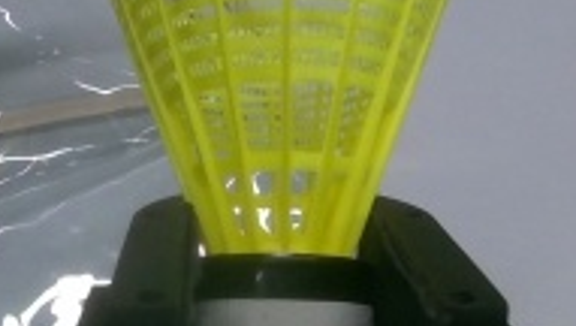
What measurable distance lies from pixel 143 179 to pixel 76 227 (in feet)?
0.140

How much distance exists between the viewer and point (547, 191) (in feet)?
1.324

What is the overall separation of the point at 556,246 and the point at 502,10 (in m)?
0.154

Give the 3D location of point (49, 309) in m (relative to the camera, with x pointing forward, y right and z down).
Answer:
(0.303, -0.116, 0.071)

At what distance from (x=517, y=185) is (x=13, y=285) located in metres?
0.287

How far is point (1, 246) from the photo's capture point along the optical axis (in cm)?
30.7

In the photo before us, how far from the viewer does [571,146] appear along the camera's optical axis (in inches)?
16.53

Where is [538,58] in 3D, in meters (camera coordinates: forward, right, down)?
(0.436, 0.155, -0.064)

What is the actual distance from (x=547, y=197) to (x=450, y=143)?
0.215 feet

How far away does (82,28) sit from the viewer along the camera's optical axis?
35.5 centimetres

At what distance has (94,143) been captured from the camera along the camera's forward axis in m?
0.336

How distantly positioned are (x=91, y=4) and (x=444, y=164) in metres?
0.220

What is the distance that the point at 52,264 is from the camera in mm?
311

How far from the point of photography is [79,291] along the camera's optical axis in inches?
12.18

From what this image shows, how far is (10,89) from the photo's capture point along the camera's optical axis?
332 millimetres

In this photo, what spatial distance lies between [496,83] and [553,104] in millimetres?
39

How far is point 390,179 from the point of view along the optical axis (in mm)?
379

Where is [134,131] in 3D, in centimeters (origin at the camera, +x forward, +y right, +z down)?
(34.3, -8.2, -1.7)
